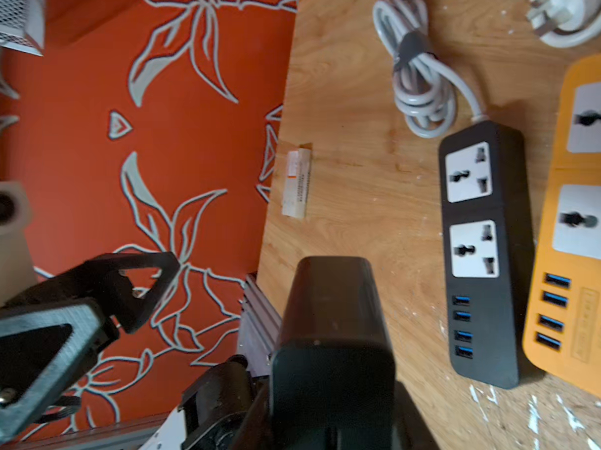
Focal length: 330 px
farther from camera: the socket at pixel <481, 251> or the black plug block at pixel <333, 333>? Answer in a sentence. Checking the socket at pixel <481, 251> against the black plug block at pixel <333, 333>, the farther from the camera turns out to be the socket.
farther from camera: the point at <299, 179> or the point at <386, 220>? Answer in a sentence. Checking the point at <299, 179> against the point at <386, 220>, the farther from the camera turns out to be the point at <299, 179>.
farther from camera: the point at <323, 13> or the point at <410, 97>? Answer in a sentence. Checking the point at <323, 13> against the point at <410, 97>, the farther from the camera turns out to be the point at <323, 13>.
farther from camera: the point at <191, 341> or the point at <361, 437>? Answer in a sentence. Checking the point at <191, 341> against the point at <361, 437>, the farther from the camera turns out to be the point at <191, 341>.
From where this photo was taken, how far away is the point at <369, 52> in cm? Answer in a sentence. The estimated depth of the point at <369, 52> from the camera is 38.0 centimetres.
